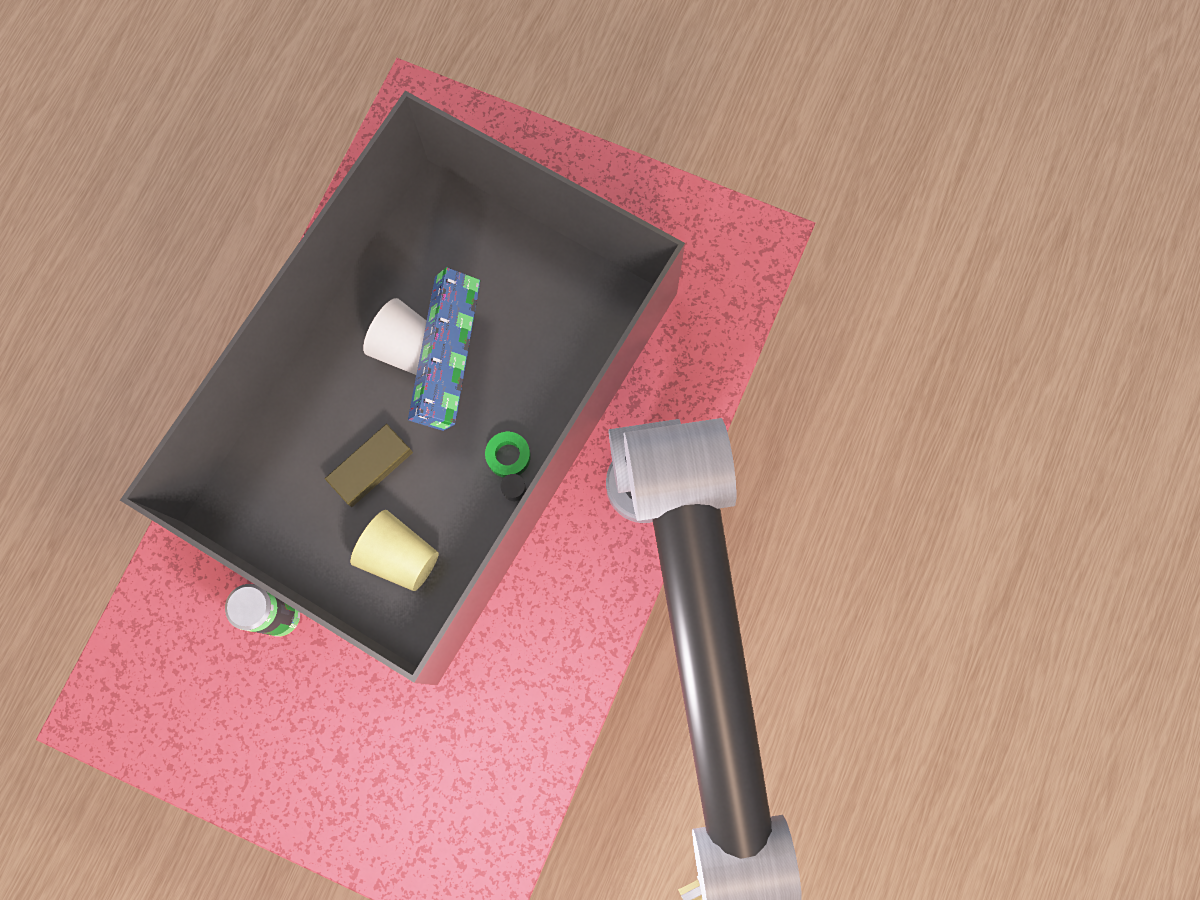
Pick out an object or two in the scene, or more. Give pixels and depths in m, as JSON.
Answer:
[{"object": "cup", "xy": [396, 336], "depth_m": 1.410}]

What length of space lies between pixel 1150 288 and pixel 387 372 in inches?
59.73

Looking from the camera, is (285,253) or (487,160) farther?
(285,253)

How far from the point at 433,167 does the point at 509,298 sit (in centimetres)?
22.1

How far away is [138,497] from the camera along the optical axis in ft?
4.263

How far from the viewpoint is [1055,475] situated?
207.6 centimetres

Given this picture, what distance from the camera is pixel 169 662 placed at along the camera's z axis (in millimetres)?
1402

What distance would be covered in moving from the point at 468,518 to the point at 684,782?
788 mm

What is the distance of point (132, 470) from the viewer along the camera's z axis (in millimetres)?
2094

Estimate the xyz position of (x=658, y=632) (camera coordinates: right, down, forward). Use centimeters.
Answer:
(10.6, 33.0, 201.9)

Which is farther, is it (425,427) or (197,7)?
(197,7)

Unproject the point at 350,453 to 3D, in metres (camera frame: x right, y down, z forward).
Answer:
(-0.325, 0.005, 1.457)

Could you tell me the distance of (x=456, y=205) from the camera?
1533 millimetres

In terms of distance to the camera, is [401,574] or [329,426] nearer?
[401,574]

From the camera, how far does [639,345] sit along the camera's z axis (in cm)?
143.9

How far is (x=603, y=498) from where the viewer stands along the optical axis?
56.83 inches

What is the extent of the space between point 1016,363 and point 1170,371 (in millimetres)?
290

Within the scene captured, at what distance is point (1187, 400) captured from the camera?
2105 mm
